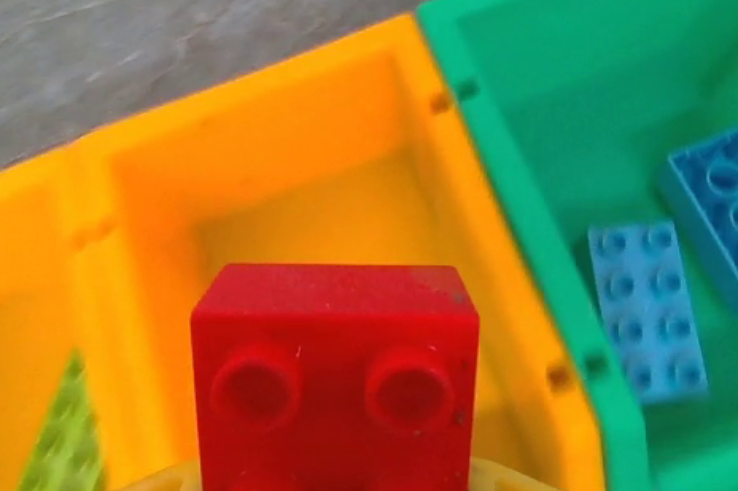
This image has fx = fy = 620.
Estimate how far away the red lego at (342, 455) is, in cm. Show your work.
Actual size ≈ 2.9 cm
Endpoints: (201, 455), (469, 455)
Size in pixels = 469 - 201 = 268 px
Distance from the camera = focal length · actual size / size in pixels = 620 · 2.9 / 268 = 6.7 cm
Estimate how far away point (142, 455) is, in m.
0.17
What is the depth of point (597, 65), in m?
0.25
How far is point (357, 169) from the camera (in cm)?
26.8
